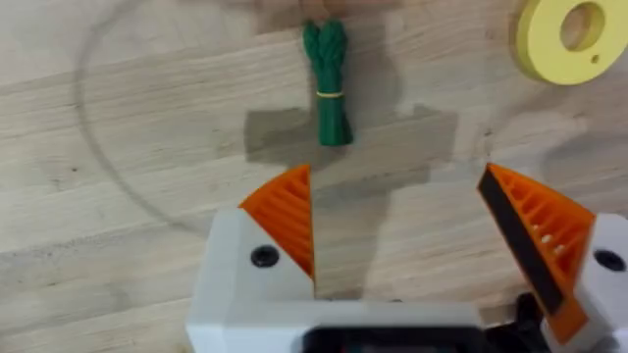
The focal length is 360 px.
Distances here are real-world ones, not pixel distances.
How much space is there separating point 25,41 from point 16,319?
0.250 meters

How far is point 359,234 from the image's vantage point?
0.340m

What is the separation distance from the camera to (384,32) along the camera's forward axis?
29.7 centimetres

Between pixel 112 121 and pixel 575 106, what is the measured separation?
16.00 inches

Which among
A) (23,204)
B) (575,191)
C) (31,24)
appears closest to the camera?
(31,24)

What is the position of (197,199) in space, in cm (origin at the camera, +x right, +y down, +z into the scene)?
(-10.1, 1.7, 31.7)

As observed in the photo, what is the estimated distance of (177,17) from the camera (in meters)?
0.281

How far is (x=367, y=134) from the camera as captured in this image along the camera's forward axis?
0.316m

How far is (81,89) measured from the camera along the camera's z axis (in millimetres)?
286

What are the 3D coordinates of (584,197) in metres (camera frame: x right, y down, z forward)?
(0.268, 0.017, 0.350)

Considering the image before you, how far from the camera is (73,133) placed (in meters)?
0.294

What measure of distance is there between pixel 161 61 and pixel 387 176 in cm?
21.5

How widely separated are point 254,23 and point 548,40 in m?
0.241

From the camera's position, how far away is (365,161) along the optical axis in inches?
12.68

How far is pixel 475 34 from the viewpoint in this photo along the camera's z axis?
0.997ft

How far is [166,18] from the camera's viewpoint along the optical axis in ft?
0.920

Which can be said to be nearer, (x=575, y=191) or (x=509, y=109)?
(x=509, y=109)

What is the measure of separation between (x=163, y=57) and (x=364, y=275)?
0.266 m

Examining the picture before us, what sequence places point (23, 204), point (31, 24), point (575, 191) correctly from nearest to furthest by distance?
point (31, 24) < point (23, 204) < point (575, 191)

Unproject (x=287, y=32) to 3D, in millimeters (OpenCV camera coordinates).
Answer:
(-19, -120, 290)

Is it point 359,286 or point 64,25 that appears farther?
point 359,286

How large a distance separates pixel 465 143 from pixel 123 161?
302 mm

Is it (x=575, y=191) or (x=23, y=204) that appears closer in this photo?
(x=23, y=204)
